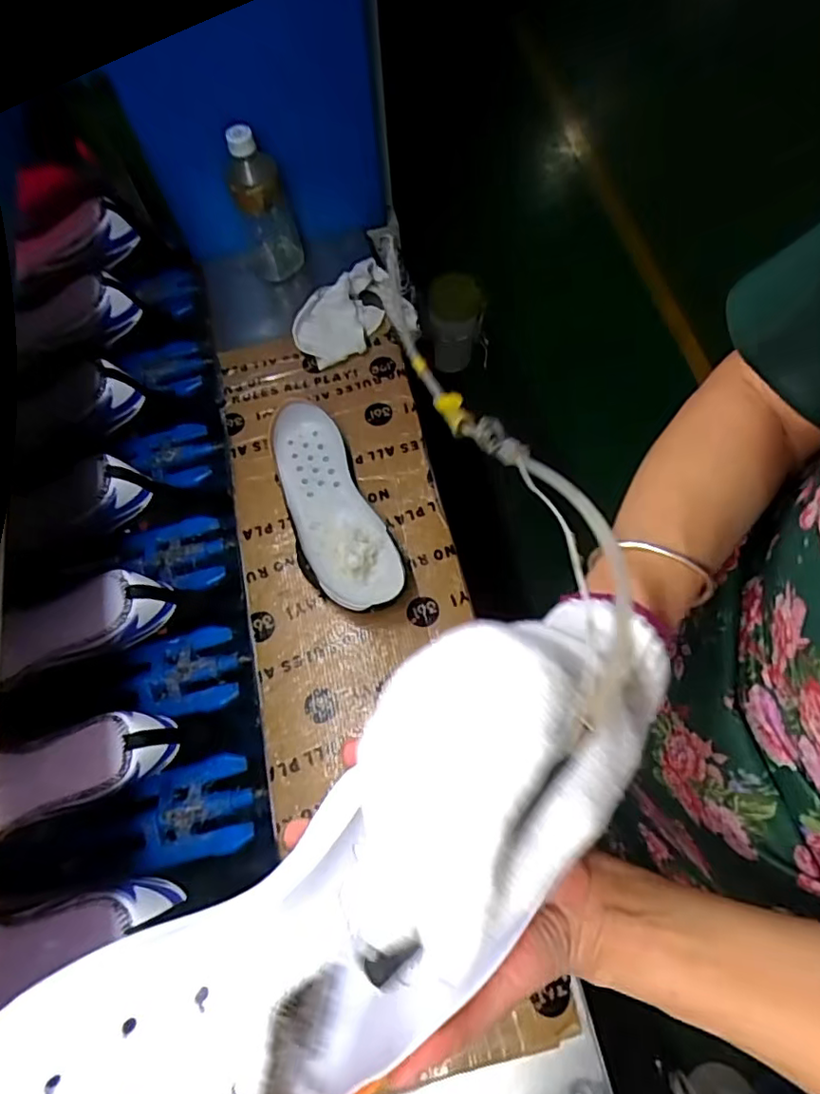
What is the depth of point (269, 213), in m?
0.671
